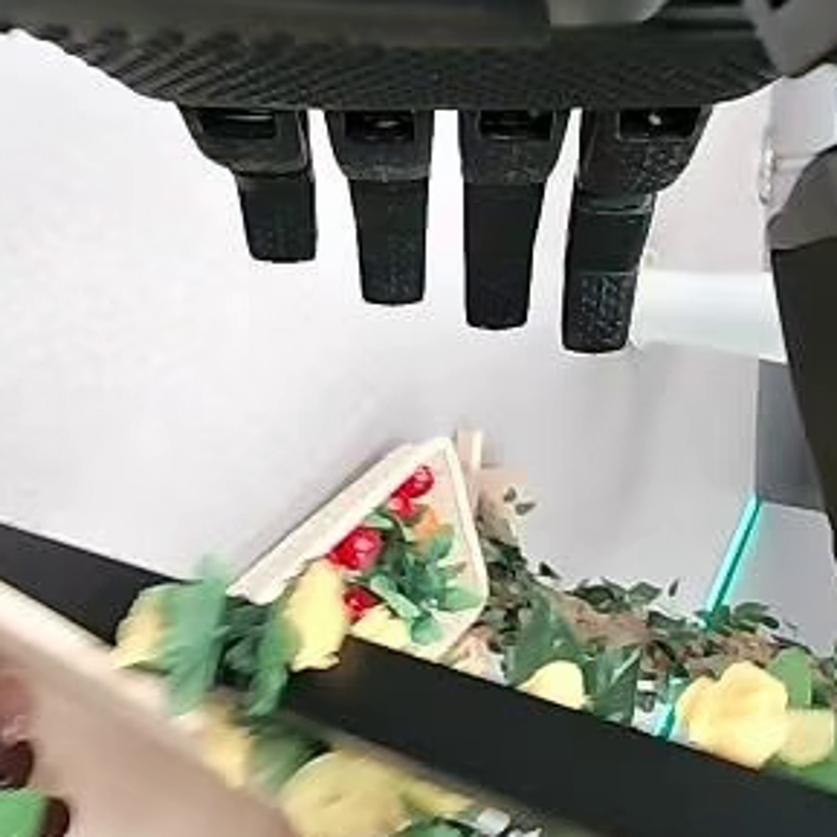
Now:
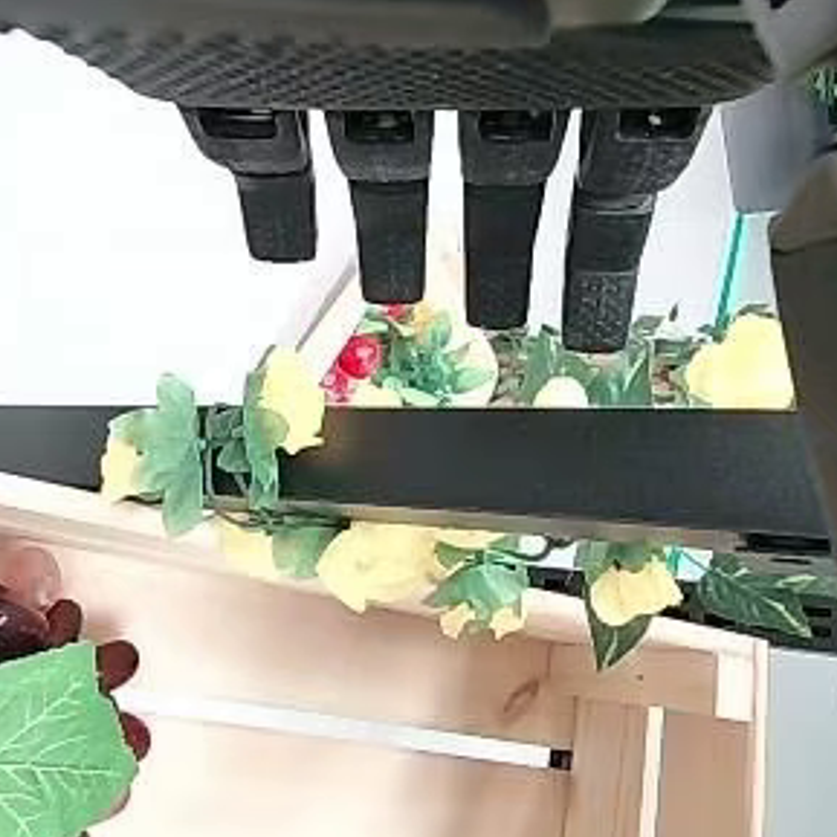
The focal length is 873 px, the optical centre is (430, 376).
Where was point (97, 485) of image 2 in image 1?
[113, 638]
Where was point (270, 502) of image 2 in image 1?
[265, 709]
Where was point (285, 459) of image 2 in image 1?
[291, 673]
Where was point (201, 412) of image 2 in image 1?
[228, 601]
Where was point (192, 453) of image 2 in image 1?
[209, 638]
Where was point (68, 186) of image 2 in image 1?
[147, 320]
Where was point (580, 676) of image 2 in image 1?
out of view
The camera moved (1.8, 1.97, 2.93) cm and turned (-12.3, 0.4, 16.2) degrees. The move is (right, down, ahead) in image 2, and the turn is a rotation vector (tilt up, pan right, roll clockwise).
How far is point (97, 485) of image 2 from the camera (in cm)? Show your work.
Match in image 1: (113, 638)
Lens distortion: small
With the camera's turn undone = (113, 638) rotated by (12.3, -0.4, -16.2) degrees = (178, 520)
Shift in x = 178 − 97 = 81 px
Pixels from centre = 178 − 430 = -252 px
Depth = (focal length × move right − pixels from centre × move ahead) / shift = (873 × 1.8 − (-252) × 2.93) / 81 = (1571.4 − (-738.36)) / 81 = 2309.76 / 81 = 28.5 cm
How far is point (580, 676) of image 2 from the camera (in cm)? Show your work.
Match in image 1: out of view, so can't triangulate
Estimated depth ≈ 40.9 cm
